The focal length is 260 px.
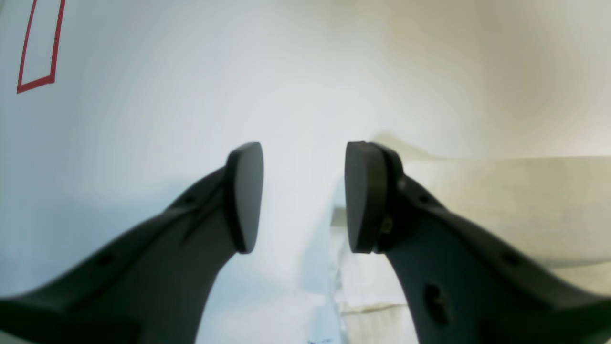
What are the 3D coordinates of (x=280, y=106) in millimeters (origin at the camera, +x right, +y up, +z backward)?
(-26, 61, -230)

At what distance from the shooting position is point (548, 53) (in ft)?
0.566

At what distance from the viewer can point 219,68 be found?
0.254 metres

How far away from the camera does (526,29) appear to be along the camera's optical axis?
0.178 metres

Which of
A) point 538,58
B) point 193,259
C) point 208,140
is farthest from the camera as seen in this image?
point 208,140

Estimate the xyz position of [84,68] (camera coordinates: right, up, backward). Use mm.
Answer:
(-281, 132, -318)

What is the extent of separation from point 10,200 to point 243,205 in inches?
18.07

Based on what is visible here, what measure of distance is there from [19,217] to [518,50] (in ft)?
1.877

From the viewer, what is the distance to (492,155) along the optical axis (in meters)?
0.177

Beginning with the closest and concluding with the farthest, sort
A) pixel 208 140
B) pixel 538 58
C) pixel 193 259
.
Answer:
pixel 193 259 < pixel 538 58 < pixel 208 140

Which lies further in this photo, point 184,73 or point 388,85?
point 184,73

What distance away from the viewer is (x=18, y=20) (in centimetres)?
37.6

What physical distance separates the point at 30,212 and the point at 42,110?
13.5cm

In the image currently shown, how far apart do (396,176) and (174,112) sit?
25.4 cm

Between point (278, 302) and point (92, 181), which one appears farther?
point (92, 181)

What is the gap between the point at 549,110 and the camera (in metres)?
0.169

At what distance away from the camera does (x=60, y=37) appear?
339mm

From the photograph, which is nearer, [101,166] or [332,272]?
[332,272]

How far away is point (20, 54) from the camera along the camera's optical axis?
366 mm

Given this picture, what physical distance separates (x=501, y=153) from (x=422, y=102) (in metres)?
0.064

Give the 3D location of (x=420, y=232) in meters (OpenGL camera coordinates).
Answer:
(0.032, -0.017, -0.077)

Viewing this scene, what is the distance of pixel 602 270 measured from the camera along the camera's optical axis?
155mm

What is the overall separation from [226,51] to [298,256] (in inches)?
8.09
